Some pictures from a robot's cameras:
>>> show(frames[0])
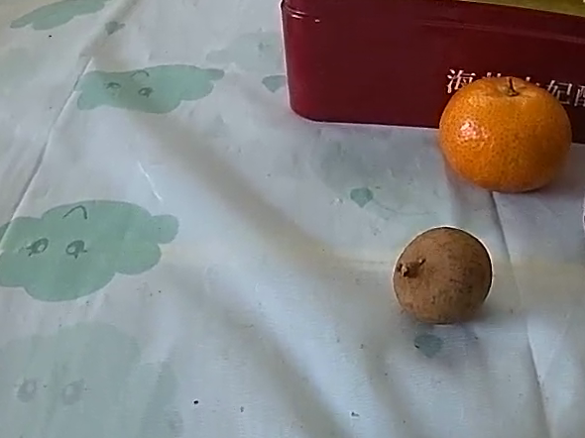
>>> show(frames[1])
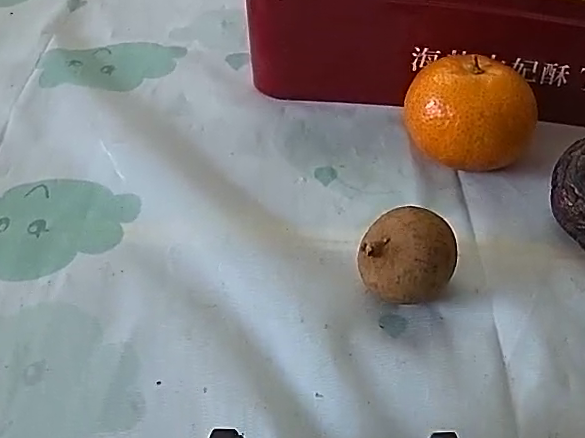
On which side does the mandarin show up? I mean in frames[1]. Right.
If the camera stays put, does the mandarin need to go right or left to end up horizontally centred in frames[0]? Left.
